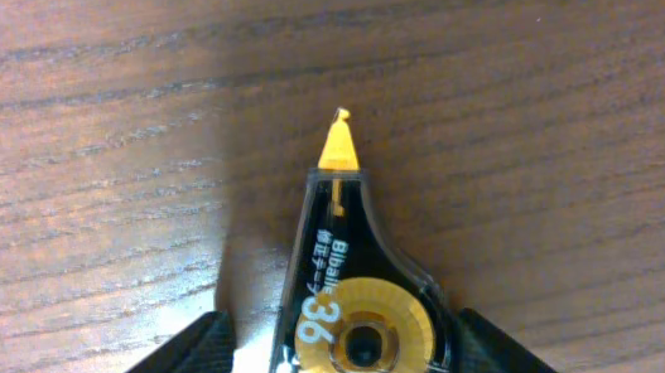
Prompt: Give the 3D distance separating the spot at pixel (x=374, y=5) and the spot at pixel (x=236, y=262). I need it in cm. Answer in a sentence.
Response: The distance from the spot at pixel (x=374, y=5) to the spot at pixel (x=236, y=262) is 6.3 centimeters.

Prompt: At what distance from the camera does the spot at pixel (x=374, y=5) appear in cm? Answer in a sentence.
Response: The spot at pixel (x=374, y=5) sits 8.1 centimeters from the camera.

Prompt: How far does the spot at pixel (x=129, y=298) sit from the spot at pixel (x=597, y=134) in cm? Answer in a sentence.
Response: The 3D distance between the spot at pixel (x=597, y=134) and the spot at pixel (x=129, y=298) comes to 11.2 centimeters.

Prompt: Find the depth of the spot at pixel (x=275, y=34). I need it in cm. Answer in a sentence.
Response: Looking through the camera, the spot at pixel (x=275, y=34) is about 8.4 centimeters away.

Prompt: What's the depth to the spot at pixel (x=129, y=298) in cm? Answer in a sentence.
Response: The spot at pixel (x=129, y=298) is at a depth of 9.8 centimeters.

